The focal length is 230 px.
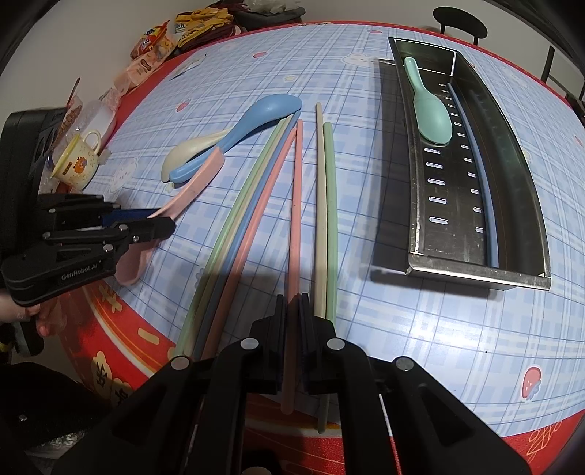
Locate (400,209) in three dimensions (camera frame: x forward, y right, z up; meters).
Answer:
(0.136, 0.073, 0.022)

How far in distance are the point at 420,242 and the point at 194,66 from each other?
0.555m

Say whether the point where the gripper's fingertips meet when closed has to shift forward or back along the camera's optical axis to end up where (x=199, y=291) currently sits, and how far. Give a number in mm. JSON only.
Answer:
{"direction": "forward", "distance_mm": 20}

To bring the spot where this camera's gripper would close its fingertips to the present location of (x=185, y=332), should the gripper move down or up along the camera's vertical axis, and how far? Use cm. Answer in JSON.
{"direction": "down", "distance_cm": 2.7}

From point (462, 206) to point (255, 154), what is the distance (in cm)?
17.2

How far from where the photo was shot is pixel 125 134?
31.6 cm

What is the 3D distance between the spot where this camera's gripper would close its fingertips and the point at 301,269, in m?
0.023

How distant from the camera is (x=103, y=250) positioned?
0.100m

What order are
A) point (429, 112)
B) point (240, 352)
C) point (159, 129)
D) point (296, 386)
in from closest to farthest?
point (240, 352), point (296, 386), point (429, 112), point (159, 129)

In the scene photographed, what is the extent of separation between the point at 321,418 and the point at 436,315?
0.091 meters

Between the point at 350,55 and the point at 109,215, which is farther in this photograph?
the point at 350,55

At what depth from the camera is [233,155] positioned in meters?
0.193

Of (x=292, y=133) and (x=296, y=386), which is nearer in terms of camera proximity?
(x=296, y=386)

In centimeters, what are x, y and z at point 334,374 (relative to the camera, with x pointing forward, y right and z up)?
(6.8, 1.5, -4.6)

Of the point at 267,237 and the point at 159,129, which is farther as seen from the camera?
the point at 159,129

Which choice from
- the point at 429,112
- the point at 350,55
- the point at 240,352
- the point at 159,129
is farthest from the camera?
the point at 159,129

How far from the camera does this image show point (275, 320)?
0.312 feet

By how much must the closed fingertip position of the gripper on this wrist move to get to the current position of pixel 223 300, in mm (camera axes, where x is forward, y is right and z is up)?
(10, -45, -1)

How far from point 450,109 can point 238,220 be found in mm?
234

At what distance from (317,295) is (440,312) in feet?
0.250

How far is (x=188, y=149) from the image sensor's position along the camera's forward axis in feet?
0.629

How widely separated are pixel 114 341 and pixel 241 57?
470mm

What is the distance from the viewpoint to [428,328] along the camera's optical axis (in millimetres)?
106

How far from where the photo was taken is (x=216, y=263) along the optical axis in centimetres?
15.1

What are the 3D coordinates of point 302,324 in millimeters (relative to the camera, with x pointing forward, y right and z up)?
(97, 5, -37)

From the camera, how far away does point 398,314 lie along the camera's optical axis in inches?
4.51

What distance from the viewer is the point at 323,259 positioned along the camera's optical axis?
0.434 feet
